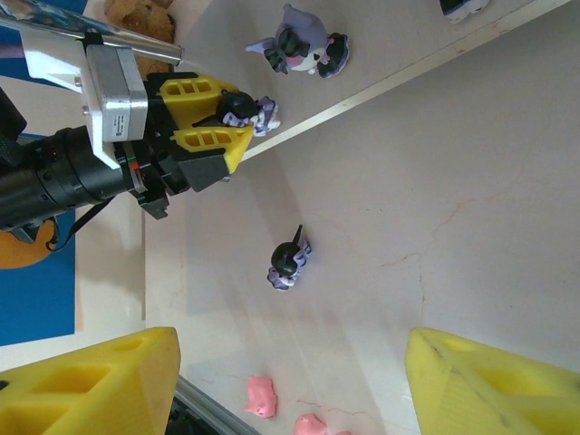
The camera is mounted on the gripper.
Along the line the hand is pointing, how far ahead of the fingertips does the figurine @ (303, 45) lie? A rough figure will do. Tell me briefly. Answer: Approximately 18 cm.
What is the up/down distance the TCP must travel in the tool frame to align with the figurine @ (303, 45)? A rough figure will do. Tell me briefly. Answer: Target offset 7 cm up.
